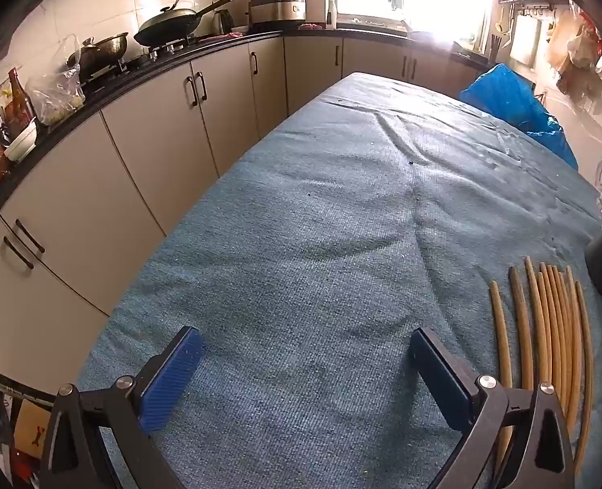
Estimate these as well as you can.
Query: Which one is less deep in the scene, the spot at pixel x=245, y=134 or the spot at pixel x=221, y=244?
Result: The spot at pixel x=221, y=244
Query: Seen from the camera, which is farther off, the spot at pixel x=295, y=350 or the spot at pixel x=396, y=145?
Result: The spot at pixel x=396, y=145
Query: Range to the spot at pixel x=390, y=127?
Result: 9.5 inches
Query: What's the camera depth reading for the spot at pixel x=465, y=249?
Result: 5.5 inches
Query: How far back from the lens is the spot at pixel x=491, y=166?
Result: 8.3 inches
